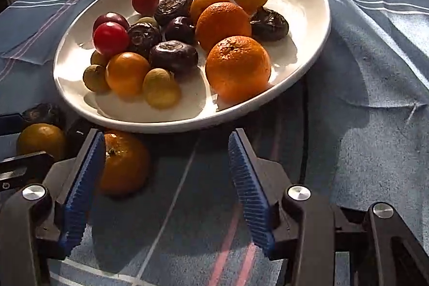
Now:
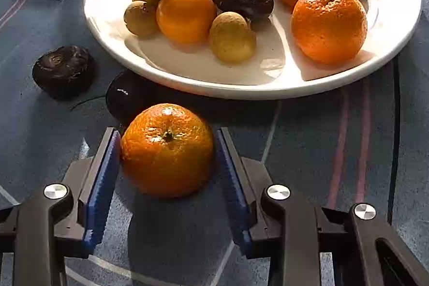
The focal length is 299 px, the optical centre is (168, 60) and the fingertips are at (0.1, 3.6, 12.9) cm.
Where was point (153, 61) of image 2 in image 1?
[103, 110]
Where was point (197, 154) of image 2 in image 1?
[132, 166]
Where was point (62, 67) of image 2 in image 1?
[40, 119]
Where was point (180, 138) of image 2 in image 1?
[120, 154]
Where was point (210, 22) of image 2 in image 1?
[143, 77]
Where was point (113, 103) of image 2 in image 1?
[73, 143]
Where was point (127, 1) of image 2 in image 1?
[86, 65]
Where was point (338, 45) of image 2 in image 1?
[239, 85]
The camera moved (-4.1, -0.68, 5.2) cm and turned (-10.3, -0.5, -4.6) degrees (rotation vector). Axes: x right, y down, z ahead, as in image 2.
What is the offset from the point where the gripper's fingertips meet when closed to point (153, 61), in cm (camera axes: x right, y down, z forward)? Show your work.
In image 1: (103, 110)
Lens distortion: small
Corrected for the turn = (103, 110) rotated by (10.3, 0.5, 4.6) degrees = (105, 51)
Disparity in x = 105 - 153 = -48 px
Pixels from centre = 105 - 168 = -63 px
Depth = (focal length × move right - pixels from centre × move ahead) / disparity = (299 × (-4.1) - (-63) × 5.2) / (-48) = (-1225.9 - (-327.6)) / (-48) = -898.3 / (-48) = 18.7 cm
Right of the camera = (x - centre x) × depth / focal length = (153 - 168) × 18.7 / 299 = -0.9 cm
Down from the camera = (y - centre y) × depth / focal length = (61 - 60) × 18.7 / 299 = 0.1 cm
From the fingertips = (right, down, depth) - fingertips = (-0.9, 0.1, 18.7) - (0.1, 3.6, 12.9) = (-1.0, -3.5, 5.8) cm
If I closed now, would that point be between the fingertips? no
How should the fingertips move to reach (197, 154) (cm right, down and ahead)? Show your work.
In image 1: (132, 166)
Lens distortion: too large to triangulate
Estimated depth ≈ 11.8 cm
Right of the camera = (x - centre x) × depth / focal length = (197 - 168) × 11.8 / 299 = 1.1 cm
Down from the camera = (y - centre y) × depth / focal length = (154 - 60) × 11.8 / 299 = 3.7 cm
From the fingertips = (right, down, depth) - fingertips = (1.1, 3.7, 11.8) - (0.1, 3.6, 12.9) = (1.0, 0.1, -1.1) cm
If I closed now, would that point be between the fingertips? yes
